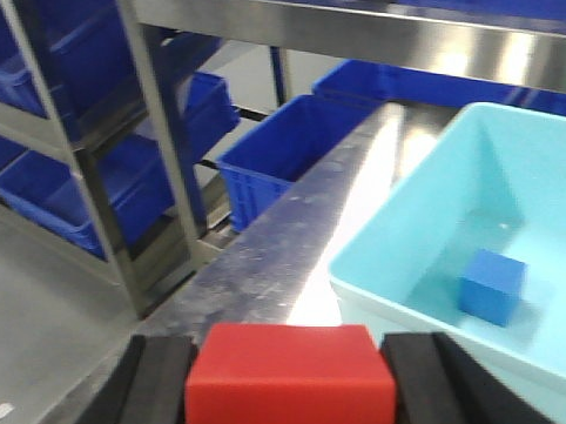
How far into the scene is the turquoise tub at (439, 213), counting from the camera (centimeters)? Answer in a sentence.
From the viewpoint of this photo, the turquoise tub at (439, 213) is 46.0 centimeters away.
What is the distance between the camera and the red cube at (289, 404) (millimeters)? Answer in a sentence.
The range from the camera to the red cube at (289, 404) is 94 millimeters.
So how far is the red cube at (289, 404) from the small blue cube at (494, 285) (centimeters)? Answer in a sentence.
Measured in 3D, the distance from the red cube at (289, 404) to the small blue cube at (494, 285) is 33.5 centimeters.
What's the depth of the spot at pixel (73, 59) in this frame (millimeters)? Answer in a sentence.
The spot at pixel (73, 59) has a depth from the camera of 1180 millimeters.
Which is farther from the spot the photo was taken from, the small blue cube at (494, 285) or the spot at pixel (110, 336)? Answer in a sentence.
Given the small blue cube at (494, 285) and the spot at pixel (110, 336), the farther one from the lens is the spot at pixel (110, 336).
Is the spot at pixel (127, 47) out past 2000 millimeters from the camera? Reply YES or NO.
NO.
